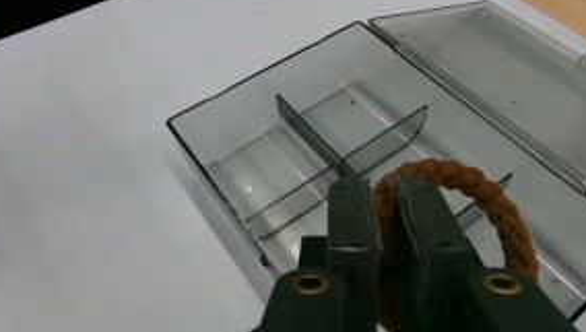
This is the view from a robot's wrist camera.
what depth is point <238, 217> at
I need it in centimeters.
Looks like 18.7 centimeters.
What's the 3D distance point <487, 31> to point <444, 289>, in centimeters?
Somewhere around 27.8 centimeters.
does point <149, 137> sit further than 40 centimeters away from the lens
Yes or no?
No.
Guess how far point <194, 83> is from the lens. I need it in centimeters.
Estimated at 30.6 centimeters.
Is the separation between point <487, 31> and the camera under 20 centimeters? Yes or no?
No.
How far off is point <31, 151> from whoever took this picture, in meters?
Depth: 0.286 meters.
